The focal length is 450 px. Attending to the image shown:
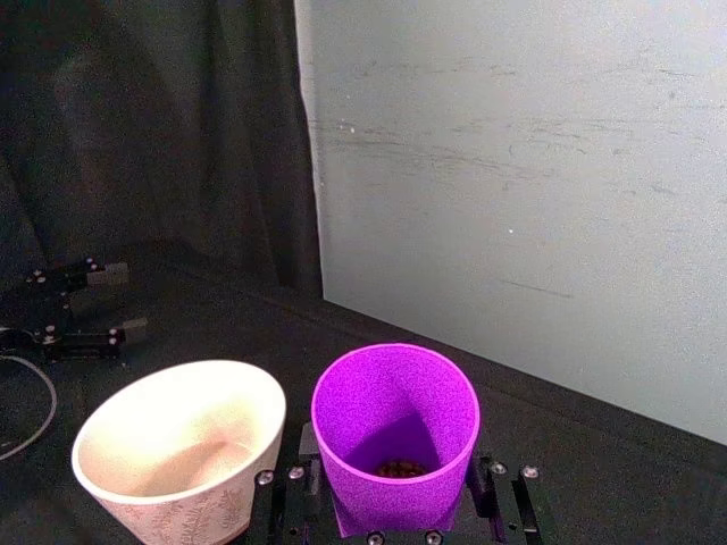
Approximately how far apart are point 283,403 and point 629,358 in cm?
59.6

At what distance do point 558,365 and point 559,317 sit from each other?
0.091 metres

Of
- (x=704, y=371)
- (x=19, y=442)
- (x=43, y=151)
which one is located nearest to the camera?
(x=19, y=442)

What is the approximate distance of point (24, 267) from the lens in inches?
29.90

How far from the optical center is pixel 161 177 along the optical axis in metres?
0.841

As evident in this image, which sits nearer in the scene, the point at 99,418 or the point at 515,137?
the point at 99,418

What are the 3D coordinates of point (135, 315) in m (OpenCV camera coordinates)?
(-0.305, 0.057, 0.599)

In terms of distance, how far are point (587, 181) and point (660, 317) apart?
22.1 cm

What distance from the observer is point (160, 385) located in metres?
0.344

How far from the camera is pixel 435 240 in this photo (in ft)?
2.690

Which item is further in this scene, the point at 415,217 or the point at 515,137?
the point at 415,217

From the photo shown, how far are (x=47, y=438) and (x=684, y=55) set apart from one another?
787 mm

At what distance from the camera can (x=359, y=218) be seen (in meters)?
0.915

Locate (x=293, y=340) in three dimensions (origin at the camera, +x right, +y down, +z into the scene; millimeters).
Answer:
(-81, 79, 525)

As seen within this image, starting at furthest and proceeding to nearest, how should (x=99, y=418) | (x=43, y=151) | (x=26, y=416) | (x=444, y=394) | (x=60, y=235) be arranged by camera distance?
(x=60, y=235), (x=43, y=151), (x=26, y=416), (x=99, y=418), (x=444, y=394)

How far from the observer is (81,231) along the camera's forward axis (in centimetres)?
81.1

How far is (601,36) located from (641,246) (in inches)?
11.13

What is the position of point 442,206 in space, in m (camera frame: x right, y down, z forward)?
(0.141, -0.118, 0.788)

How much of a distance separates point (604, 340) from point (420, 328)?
342 millimetres

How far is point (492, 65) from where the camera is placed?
25.80 inches

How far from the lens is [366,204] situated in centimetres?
89.2

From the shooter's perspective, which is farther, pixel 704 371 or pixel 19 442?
pixel 704 371

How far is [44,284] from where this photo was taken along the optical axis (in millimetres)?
380
